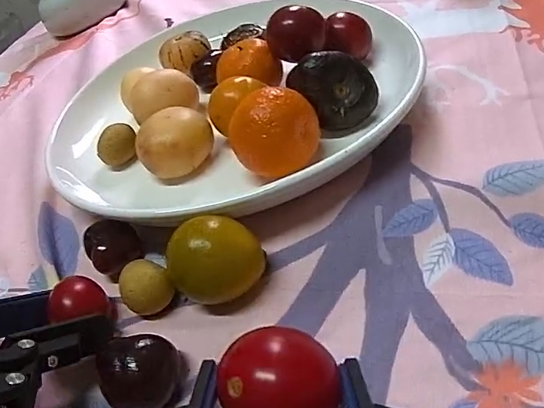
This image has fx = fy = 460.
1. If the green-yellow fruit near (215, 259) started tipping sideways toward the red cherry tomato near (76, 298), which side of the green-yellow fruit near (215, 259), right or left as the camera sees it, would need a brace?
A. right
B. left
B
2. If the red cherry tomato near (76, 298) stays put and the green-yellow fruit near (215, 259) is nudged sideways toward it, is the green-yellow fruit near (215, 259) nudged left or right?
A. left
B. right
A
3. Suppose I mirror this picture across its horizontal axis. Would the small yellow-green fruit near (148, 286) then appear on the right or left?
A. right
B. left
B
